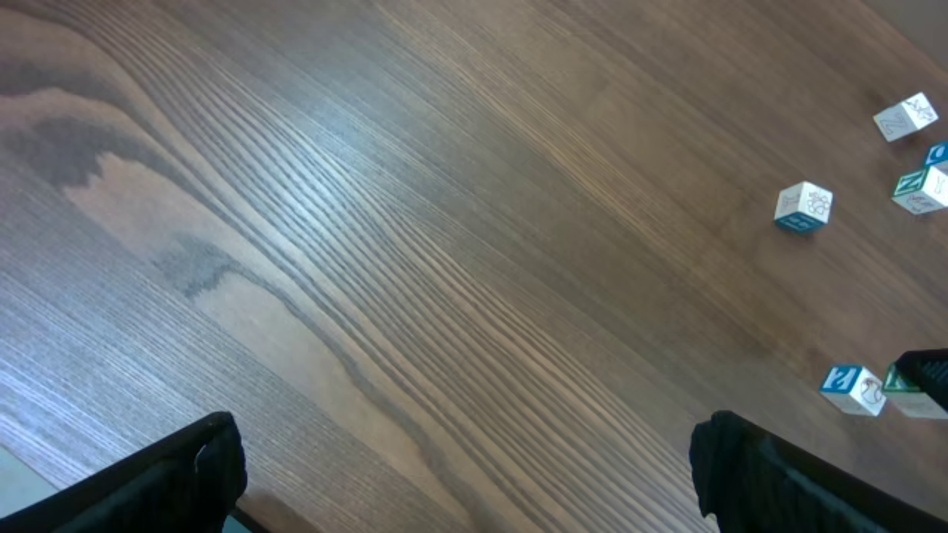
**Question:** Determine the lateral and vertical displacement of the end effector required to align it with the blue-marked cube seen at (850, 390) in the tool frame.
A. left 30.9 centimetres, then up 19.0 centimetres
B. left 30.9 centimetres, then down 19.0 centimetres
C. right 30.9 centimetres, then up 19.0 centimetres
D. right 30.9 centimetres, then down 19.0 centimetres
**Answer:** D

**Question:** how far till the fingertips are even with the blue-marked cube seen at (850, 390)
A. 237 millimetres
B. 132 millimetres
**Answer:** A

